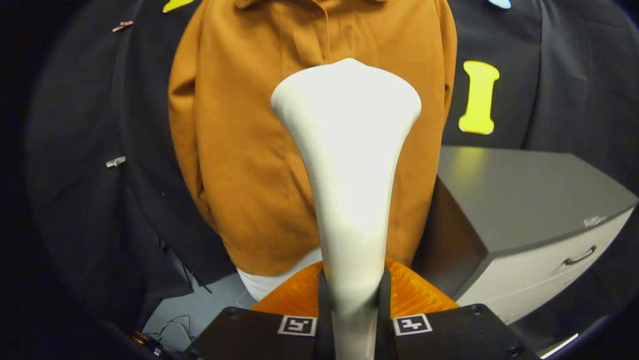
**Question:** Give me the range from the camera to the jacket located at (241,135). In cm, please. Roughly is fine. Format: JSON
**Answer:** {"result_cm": 30}

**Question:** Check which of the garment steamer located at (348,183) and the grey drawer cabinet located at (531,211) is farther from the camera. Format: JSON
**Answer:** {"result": "grey drawer cabinet"}

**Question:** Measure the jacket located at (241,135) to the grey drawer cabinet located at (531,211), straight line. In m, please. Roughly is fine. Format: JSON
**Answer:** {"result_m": 0.40}

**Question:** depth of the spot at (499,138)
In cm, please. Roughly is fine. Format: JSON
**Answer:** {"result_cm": 69}

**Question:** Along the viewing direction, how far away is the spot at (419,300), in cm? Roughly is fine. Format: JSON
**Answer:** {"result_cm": 8}

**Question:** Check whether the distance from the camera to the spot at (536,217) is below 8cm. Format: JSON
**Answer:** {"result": false}

